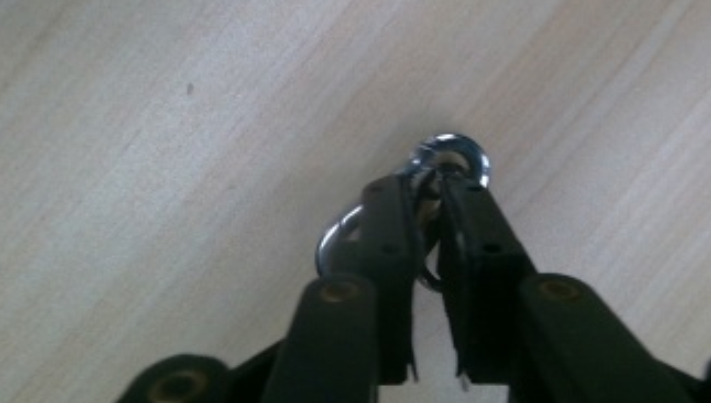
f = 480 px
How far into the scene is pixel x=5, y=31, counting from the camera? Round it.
11 cm.
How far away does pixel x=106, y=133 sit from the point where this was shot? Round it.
11 cm.
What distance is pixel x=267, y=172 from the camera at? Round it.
11 cm.
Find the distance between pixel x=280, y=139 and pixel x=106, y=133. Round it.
4 cm.
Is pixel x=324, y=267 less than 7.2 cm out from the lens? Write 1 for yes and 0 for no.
0
